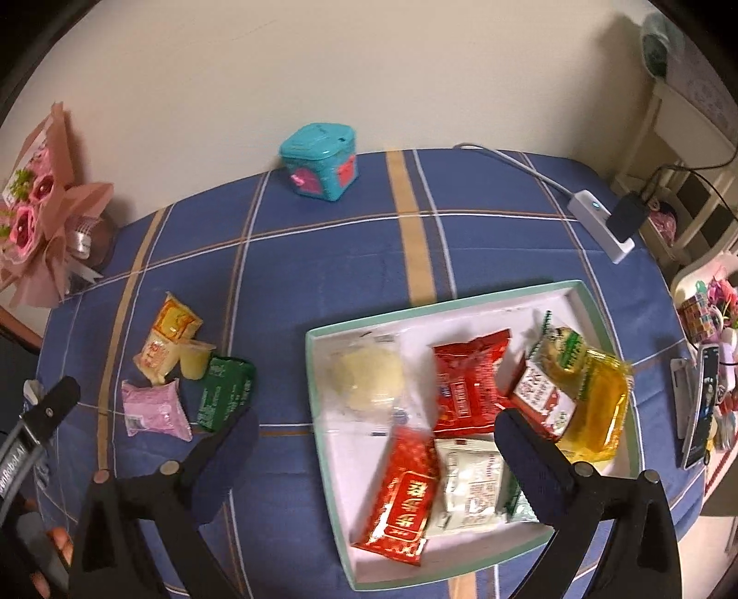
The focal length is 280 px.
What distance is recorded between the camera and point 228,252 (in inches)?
12.80

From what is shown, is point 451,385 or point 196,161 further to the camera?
point 196,161

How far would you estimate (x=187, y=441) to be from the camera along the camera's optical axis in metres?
0.23

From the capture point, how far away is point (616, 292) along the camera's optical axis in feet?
0.89

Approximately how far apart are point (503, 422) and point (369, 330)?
0.16 meters

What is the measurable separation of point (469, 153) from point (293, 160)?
11.09 inches

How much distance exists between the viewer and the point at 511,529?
0.18 meters

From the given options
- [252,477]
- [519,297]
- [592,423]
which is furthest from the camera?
[519,297]

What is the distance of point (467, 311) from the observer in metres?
0.26

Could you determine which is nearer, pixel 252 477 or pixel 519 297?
pixel 252 477

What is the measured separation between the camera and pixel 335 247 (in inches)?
12.32

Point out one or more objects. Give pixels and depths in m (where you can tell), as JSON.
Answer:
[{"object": "mint-rimmed white tray", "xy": [318, 396], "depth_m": 0.219}, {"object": "pink packet", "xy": [154, 409], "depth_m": 0.211}, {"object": "pale jelly cup", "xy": [196, 360], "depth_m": 0.242}, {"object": "pink bouquet", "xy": [36, 216]}, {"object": "green packet", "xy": [226, 393], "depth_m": 0.227}, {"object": "power strip", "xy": [599, 226], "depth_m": 0.288}]

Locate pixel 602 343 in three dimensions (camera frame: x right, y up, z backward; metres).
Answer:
(0.240, -0.020, -0.227)

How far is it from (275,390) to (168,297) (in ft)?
0.59

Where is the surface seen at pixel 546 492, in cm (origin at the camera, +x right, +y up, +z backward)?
(5.1, -5.0, -6.1)

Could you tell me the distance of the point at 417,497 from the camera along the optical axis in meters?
0.20

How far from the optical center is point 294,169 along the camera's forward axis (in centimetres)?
31.1

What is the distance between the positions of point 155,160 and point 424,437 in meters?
0.56
